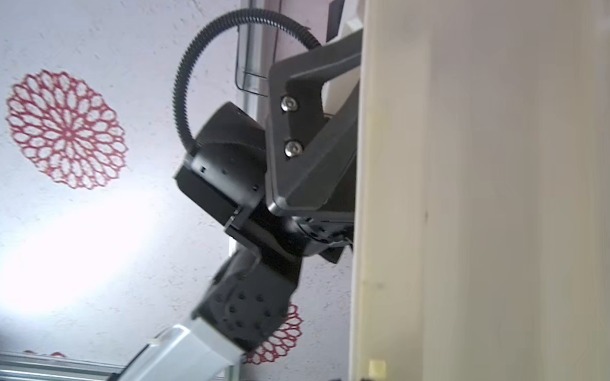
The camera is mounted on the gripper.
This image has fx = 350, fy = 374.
In this image, the spot at pixel (62, 364) is behind the spot at pixel (219, 143) by roughly 55 centimeters.
The estimated depth of the spot at pixel (53, 96) from the camera is 57 centimeters.
Depth-wise, the spot at pixel (35, 97) exceeds the spot at pixel (251, 344) by 31 centimeters.
Relative to the camera, the spot at pixel (142, 263) is deeper than the spot at pixel (194, 364) by 40 centimeters.
